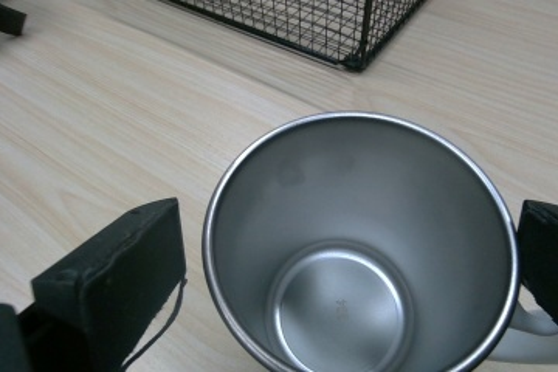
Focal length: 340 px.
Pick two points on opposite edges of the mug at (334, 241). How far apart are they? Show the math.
True size ≈ 8.0 cm
Opposite edges: (203, 241), (515, 241)
Size in the image = 515 − 203 = 312 px
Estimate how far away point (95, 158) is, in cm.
23.6
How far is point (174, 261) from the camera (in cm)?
7.9
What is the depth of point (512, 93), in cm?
27.9
